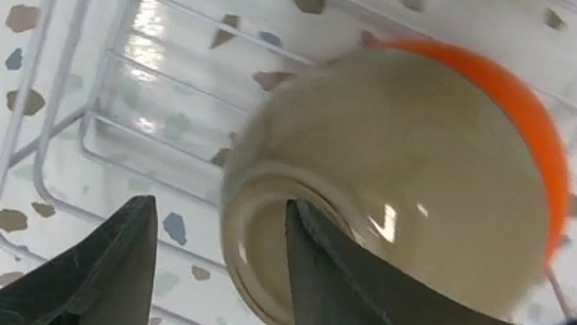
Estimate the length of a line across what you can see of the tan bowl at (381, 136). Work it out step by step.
Actual size ≈ 9.6 cm
Opposite edges: (222, 199), (540, 175)
Size in the image = √((540 - 222)² + (199 - 175)²) = 319 px
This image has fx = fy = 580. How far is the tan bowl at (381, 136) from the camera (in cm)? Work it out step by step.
Depth = focal length × actual size / size in the image = 580 × 9.6 / 319 = 17.5 cm
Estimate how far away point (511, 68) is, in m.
0.245
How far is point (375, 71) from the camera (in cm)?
18.4
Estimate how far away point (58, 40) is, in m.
0.262
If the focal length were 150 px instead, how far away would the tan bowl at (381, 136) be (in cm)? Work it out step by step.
Depth = focal length × actual size / size in the image = 150 × 9.6 / 319 = 4.5 cm
